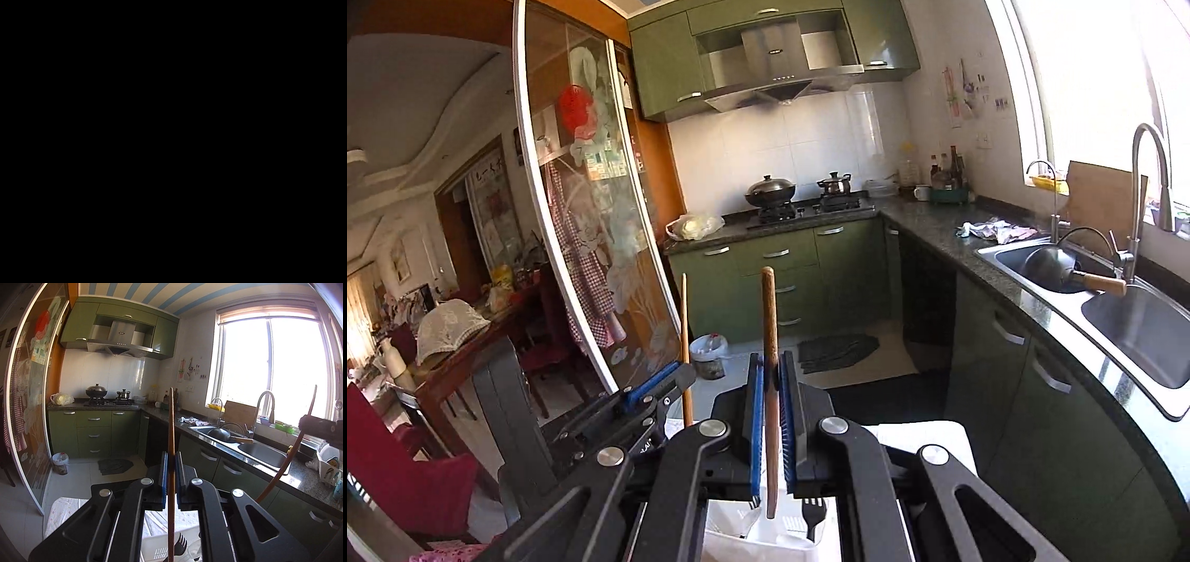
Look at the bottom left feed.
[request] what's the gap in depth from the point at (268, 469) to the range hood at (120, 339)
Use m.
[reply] 1.01 m
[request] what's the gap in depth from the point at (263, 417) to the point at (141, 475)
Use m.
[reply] 0.62 m
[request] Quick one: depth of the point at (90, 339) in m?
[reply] 1.18 m
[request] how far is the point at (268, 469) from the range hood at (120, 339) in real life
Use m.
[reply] 2.13 m
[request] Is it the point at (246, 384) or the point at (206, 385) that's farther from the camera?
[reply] the point at (206, 385)
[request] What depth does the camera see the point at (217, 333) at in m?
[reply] 1.35 m
